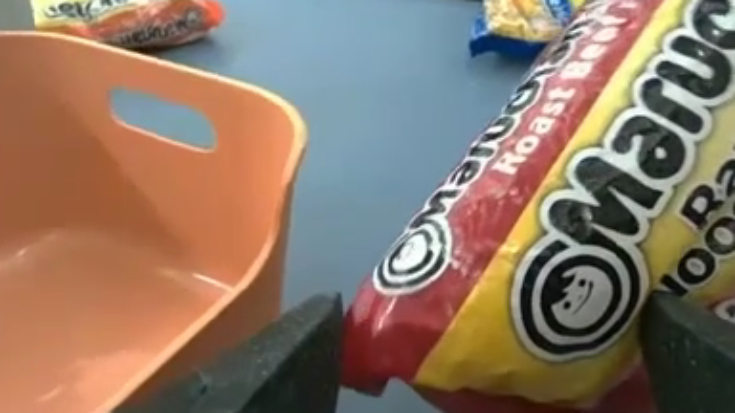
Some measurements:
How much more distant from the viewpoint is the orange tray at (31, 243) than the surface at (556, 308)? 15.1cm
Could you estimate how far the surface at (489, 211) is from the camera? 10.5cm
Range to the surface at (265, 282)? 16.9cm
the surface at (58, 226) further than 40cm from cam nope
